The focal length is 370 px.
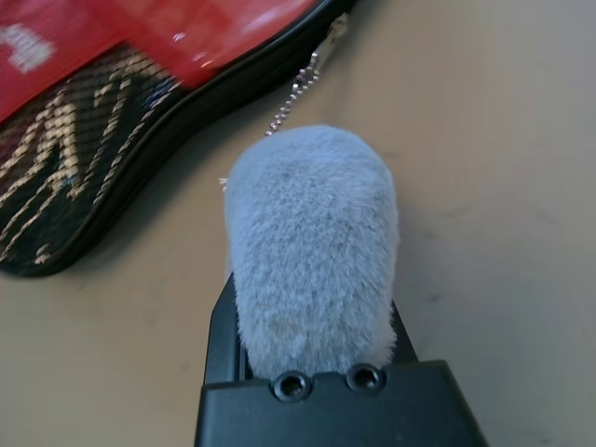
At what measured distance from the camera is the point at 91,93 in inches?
7.52

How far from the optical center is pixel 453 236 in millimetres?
166

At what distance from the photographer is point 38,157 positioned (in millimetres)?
192

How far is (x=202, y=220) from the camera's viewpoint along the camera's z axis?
0.195 metres

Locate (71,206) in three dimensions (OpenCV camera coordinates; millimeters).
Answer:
(-116, -9, 189)

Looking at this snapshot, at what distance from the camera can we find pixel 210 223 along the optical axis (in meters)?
0.194

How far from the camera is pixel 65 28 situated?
193 mm

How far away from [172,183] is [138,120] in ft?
0.120

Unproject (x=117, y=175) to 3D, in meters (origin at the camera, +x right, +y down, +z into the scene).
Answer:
(-0.090, -0.024, 0.187)

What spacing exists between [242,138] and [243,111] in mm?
16

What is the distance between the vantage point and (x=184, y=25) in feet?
0.605

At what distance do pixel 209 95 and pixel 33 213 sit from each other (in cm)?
11.2

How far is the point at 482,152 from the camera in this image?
16.8cm

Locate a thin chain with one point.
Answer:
(292, 92)

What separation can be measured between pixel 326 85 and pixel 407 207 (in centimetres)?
7.2
